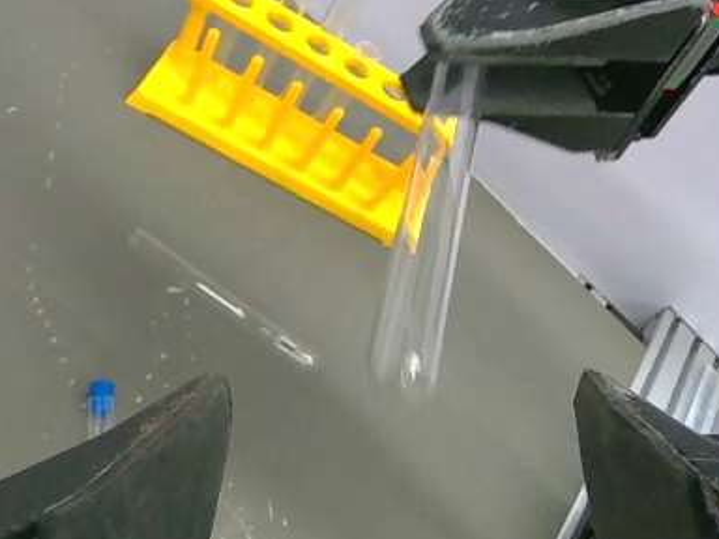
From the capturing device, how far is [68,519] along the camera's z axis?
81 millimetres

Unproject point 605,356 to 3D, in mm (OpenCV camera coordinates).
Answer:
(225, 80, 655)

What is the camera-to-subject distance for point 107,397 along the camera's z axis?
41.2 centimetres

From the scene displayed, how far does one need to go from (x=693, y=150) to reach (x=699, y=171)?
0.067 ft

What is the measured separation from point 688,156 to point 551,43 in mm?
516

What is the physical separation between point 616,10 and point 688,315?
1.976 feet

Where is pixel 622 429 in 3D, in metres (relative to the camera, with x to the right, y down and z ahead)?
(0.042, 0.026, 0.114)

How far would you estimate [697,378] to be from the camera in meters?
0.697

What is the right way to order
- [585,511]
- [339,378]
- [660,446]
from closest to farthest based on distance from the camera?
1. [660,446]
2. [339,378]
3. [585,511]

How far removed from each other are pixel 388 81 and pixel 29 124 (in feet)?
0.832

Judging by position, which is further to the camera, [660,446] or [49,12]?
[49,12]

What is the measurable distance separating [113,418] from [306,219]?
0.719 feet

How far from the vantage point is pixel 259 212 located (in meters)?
0.553

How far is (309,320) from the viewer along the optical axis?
51.9 cm

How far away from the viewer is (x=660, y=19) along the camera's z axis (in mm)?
203

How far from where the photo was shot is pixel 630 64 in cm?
22.4

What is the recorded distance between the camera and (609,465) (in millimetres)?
121

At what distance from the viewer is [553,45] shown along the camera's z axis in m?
0.202

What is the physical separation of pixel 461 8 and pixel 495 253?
47.0 cm

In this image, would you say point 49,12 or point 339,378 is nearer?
point 339,378

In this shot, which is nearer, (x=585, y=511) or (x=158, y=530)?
(x=158, y=530)

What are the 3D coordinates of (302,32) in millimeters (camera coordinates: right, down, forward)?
(-41, -172, 542)

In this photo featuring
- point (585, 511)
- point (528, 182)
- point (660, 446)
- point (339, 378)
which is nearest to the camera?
point (660, 446)
